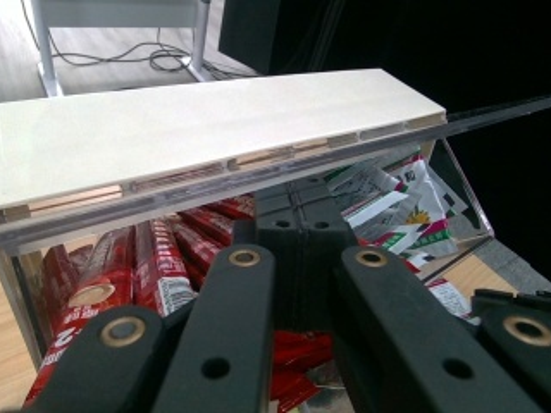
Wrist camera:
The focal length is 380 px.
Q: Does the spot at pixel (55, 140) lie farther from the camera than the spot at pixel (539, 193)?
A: No.
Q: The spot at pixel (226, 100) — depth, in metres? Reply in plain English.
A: The spot at pixel (226, 100) is at a depth of 0.199 meters.
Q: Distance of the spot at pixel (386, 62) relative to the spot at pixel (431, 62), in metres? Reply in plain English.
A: Going straight from the spot at pixel (431, 62) to the spot at pixel (386, 62) covers 0.177 meters.
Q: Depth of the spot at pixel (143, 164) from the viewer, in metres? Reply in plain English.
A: The spot at pixel (143, 164) lies at roughly 0.147 meters from the camera.
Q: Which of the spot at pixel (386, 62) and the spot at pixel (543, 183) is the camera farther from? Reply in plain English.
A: As for the spot at pixel (386, 62) and the spot at pixel (543, 183), the farther away is the spot at pixel (386, 62).
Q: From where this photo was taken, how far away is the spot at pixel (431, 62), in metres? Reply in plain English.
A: The photo places the spot at pixel (431, 62) at a depth of 1.230 meters.
